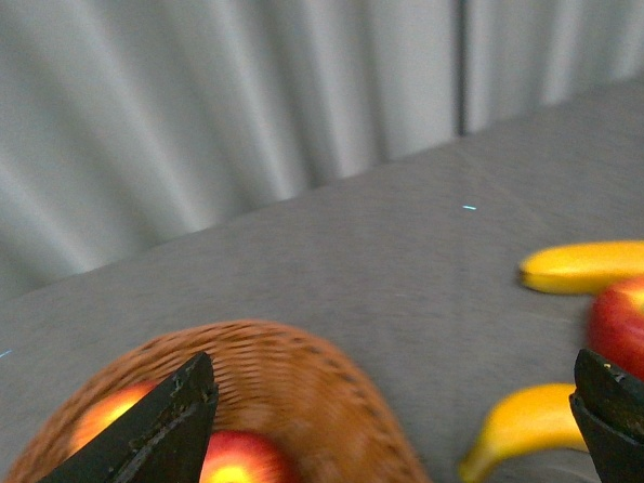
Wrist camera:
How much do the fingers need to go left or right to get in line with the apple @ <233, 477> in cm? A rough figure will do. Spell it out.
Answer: left: seven centimetres
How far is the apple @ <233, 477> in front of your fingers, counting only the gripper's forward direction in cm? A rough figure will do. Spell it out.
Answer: six centimetres
